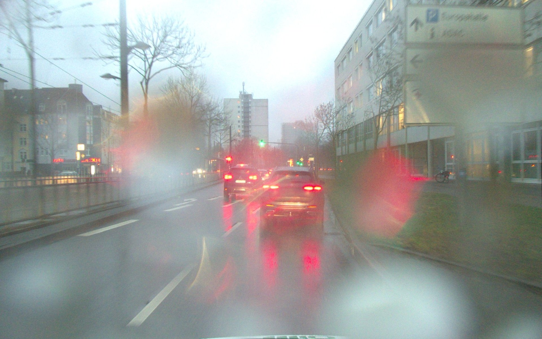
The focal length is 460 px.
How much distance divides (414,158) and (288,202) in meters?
32.0

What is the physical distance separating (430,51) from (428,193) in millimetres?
9850

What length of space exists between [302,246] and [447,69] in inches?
217

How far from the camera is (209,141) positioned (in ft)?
164

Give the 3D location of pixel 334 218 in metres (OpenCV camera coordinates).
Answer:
(1.60, 1.34, 12.27)

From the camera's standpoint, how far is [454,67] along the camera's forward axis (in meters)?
9.95

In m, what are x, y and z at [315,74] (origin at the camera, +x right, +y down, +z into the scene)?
(0.92, -2.02, 10.45)

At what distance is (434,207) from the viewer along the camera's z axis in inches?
549

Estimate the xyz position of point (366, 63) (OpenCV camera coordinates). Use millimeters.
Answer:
(2030, -2188, 10162)

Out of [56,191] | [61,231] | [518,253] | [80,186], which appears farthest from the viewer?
[80,186]

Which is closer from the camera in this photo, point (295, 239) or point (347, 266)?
point (347, 266)

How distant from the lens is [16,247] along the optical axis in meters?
8.06

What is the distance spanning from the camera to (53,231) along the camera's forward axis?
990 centimetres

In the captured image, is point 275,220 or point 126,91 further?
point 126,91

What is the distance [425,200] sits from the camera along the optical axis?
53.9ft

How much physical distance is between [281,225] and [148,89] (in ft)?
46.3

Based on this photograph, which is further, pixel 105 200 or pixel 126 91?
pixel 126 91

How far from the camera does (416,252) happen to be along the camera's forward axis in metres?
8.16

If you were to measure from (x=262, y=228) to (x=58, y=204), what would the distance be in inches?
204

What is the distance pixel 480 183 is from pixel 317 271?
17.4 meters

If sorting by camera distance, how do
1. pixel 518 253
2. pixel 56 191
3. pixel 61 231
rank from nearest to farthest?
pixel 518 253, pixel 61 231, pixel 56 191

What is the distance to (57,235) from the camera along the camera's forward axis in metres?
9.81

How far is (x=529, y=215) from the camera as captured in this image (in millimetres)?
10118
